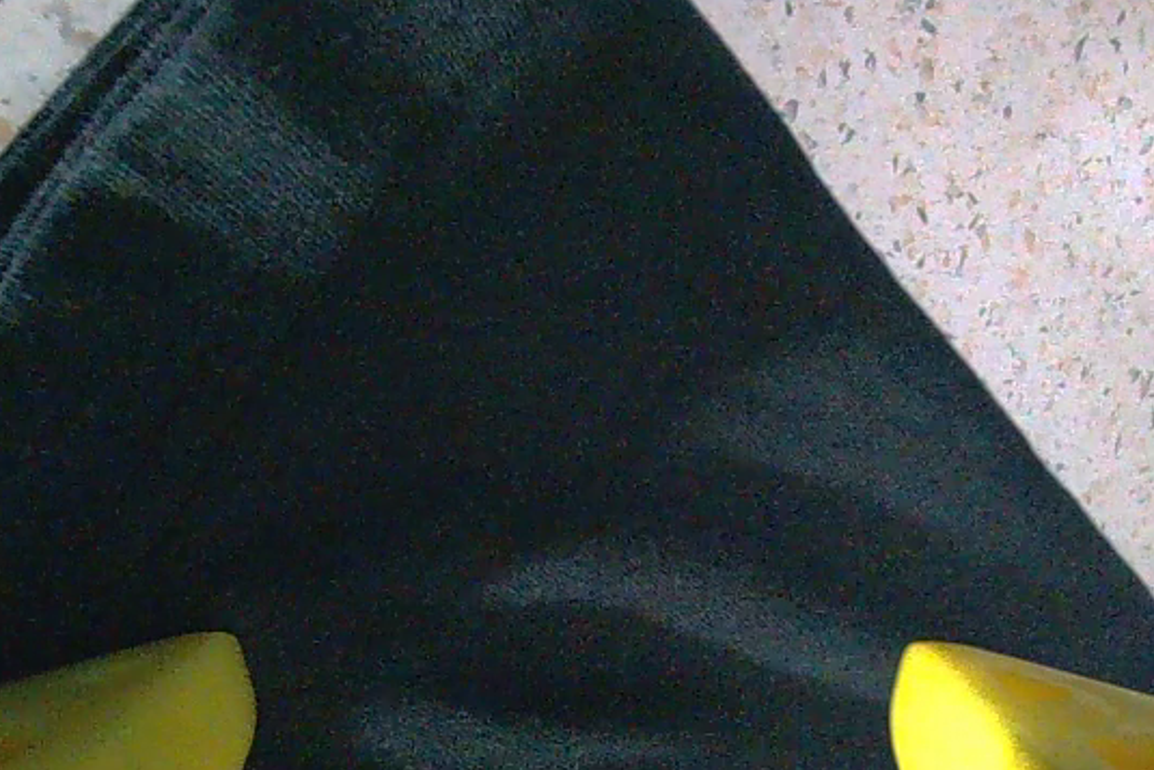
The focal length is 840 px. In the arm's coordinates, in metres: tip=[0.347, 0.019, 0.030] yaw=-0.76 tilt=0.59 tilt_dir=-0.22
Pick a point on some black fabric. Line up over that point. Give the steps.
Black fabric: at (408, 328)
Spot straight below the gripper: (498, 620)
Gap right in the picture ≈ -0.010 m
Gap up in the picture ≈ 0.038 m
Picture right, in the arm's axes = (cos(yaw), sin(yaw)) = (cos(-0.76), sin(-0.76)) = (0.725, -0.689)
Picture up, in the arm's axes = (-sin(yaw), cos(yaw)) = (0.689, 0.725)
Move = gap right × picture right + gap up × picture up = -0.010 × (0.725, -0.689) + 0.038 × (0.689, 0.725) = (0.019, 0.034) m
Target = tip + move = (0.347, 0.019) + (0.019, 0.034) = (0.366, 0.053) m
Length of the move = √(0.019² + 0.034²) = 0.039 m
Lined up already (within 0.02 m)? 0.039 ≥ 0.02, so no
